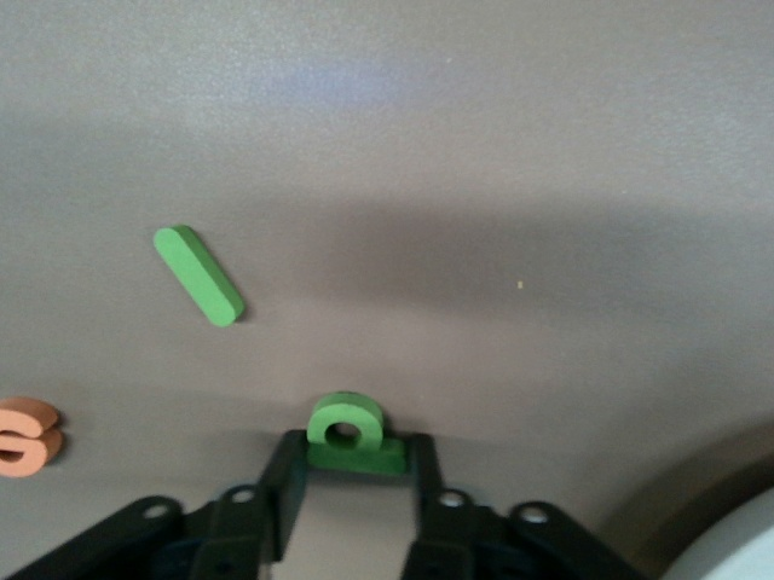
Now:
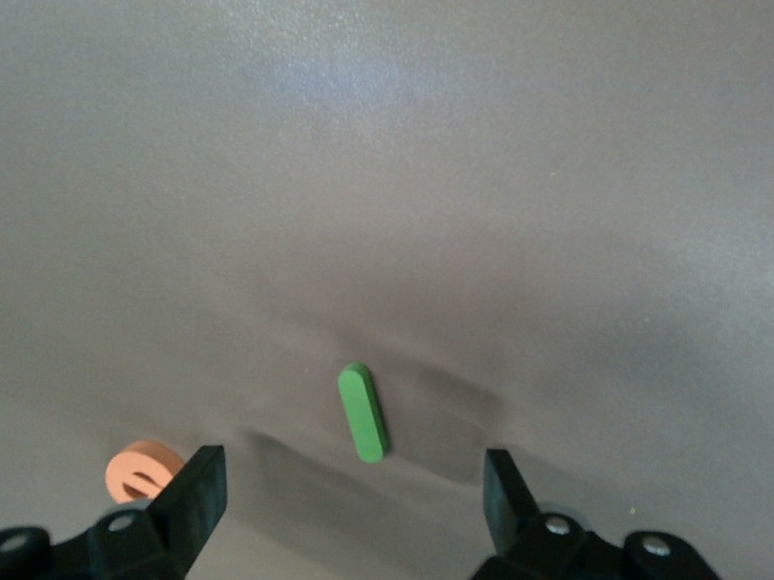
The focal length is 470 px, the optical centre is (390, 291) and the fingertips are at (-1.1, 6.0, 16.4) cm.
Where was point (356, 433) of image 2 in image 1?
[197, 295]
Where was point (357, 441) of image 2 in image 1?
[201, 305]
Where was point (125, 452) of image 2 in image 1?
out of view
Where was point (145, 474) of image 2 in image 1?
[13, 431]
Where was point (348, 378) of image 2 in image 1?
[165, 240]
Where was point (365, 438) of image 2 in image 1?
[210, 299]
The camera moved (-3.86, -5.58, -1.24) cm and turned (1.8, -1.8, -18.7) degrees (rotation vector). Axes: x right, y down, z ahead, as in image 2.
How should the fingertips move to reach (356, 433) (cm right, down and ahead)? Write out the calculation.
Match in image 1: (197, 295)
Lens distortion: small
Without the rotation = (197, 295) rotated by (-1.8, 1.8, 18.7) degrees = (220, 250)
Shift in y = 250 - 433 = -183 px
Pixels from centre = 250 - 291 = -41 px
Depth = (focal length * move down - pixels from centre * move ahead) / shift = (470 * (-5.58) - (-41) * (-1.24)) / (-183) = (-2622.6 - 50.84) / (-183) = -2673.44 / (-183) = 14.6 cm
Right of the camera = (x - centre x) * depth / focal length = (356 - 390) * 14.6 / 470 = -1.1 cm
Down from the camera = (y - centre y) * depth / focal length = (433 - 291) * 14.6 / 470 = 4.4 cm
Offset = (right, down, depth) - fingertips = (-1.1, 4.4, 14.6) - (-1.1, 6.0, 16.4) = (0.0, -1.6, -1.8) cm
Is that point where the fingertips would close? maybe
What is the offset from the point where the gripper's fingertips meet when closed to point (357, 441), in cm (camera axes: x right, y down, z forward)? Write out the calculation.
Match in image 1: (201, 305)
Lens distortion: small
Without the rotation = (201, 305) rotated by (-1.8, 1.8, 18.7) degrees = (221, 261)
Shift in y = 261 - 441 = -180 px
Pixels from centre = 261 - 291 = -30 px
Depth = (focal length * move down - pixels from centre * move ahead) / shift = (470 * (-5.58) - (-30) * (-1.24)) / (-180) = (-2622.6 - 37.2) / (-180) = -2659.8 / (-180) = 14.8 cm
Right of the camera = (x - centre x) * depth / focal length = (357 - 390) * 14.8 / 470 = -1.0 cm
Down from the camera = (y - centre y) * depth / focal length = (441 - 291) * 14.8 / 470 = 4.7 cm
Offset = (right, down, depth) - fingertips = (-1.0, 4.7, 14.8) - (-1.1, 6.0, 16.4) = (0.1, -1.3, -1.6) cm
Is that point where the fingertips would close? maybe
